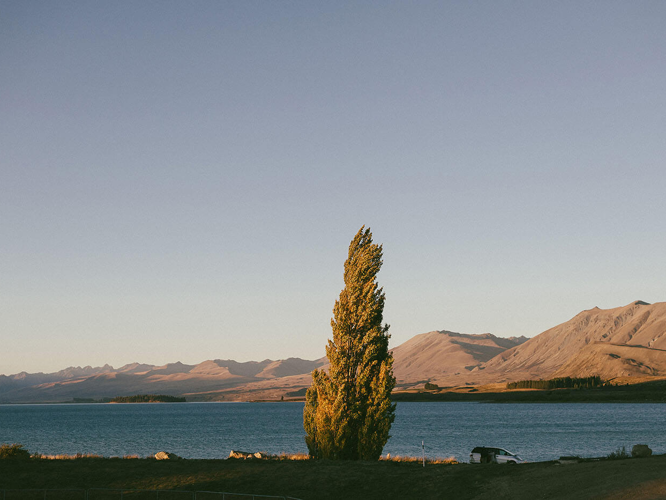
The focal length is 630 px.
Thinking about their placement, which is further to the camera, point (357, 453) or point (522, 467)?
point (357, 453)

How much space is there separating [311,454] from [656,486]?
79.5 feet

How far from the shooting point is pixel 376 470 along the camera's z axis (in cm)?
3683

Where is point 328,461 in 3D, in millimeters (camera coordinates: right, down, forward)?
(-265, 13539, 40278)

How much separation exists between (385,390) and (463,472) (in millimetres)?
10516

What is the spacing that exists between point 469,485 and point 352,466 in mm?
8234

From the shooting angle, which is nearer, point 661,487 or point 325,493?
point 661,487

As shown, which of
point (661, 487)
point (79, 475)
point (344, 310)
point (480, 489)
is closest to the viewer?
point (661, 487)

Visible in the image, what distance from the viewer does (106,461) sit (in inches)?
1673

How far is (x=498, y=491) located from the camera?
3097cm

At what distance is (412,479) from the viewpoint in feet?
114

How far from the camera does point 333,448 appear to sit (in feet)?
142

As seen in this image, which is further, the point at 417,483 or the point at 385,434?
the point at 385,434

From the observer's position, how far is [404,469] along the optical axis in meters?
37.0

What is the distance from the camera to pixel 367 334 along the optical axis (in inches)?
1813

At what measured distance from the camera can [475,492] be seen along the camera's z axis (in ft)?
103

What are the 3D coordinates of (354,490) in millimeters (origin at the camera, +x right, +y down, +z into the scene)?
(1201, 13084, 34226)

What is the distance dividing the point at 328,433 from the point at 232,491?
33.2ft

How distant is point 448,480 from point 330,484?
6.54 m

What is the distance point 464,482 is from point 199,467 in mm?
17029

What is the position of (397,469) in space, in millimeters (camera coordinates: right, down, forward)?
(3787, 12898, 37002)

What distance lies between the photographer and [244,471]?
125 ft

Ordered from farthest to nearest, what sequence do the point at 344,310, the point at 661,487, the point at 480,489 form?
the point at 344,310 > the point at 480,489 > the point at 661,487
